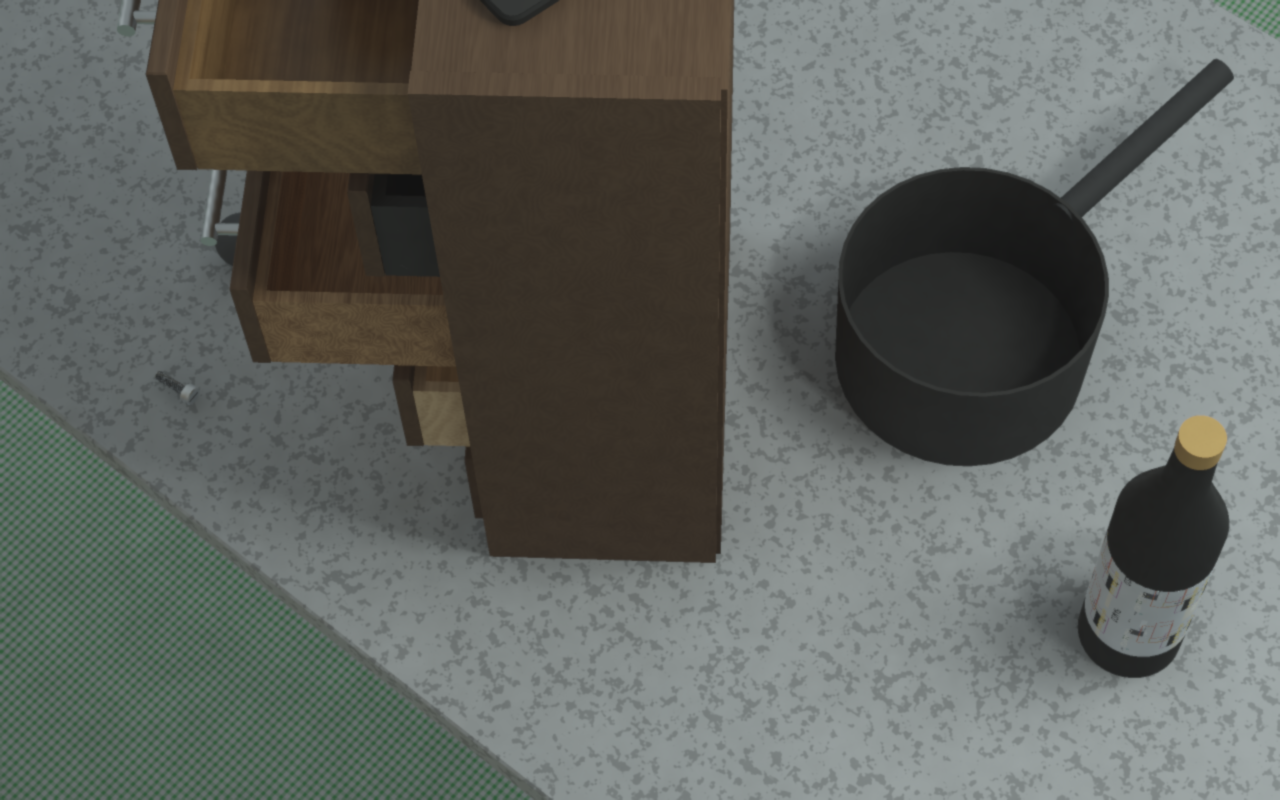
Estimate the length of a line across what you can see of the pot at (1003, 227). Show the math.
Actual span ≈ 17.0 cm
Endpoints: (905, 180), (1108, 279)
Span in pixels = √((1108 − 905)² + (279 − 180)²) = 226 px
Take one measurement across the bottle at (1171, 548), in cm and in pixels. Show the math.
Actual span ≈ 7.3 cm
Endpoints: (1108, 528), (1215, 563)
Span in pixels = √((1215 − 1108)² + (563 − 528)²) = 113 px
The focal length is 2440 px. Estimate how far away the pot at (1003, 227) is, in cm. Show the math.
Distance from the camera = focal length × actual span ÷ span in pixels = 2440 × 17.0 ÷ 226 = 183.5 cm
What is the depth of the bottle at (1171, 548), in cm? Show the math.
Distance from the camera = focal length × actual span ÷ span in pixels = 2440 × 7.3 ÷ 113 = 157.6 cm
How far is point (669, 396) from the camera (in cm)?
160.8
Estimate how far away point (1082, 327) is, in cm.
189.2
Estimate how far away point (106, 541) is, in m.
2.683
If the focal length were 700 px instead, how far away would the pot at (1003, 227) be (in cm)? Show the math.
Distance from the camera = focal length × actual span ÷ span in pixels = 700 × 17.0 ÷ 226 = 52.7 cm
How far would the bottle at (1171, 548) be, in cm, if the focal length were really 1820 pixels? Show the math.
Distance from the camera = focal length × actual span ÷ span in pixels = 1820 × 7.3 ÷ 113 = 117.6 cm
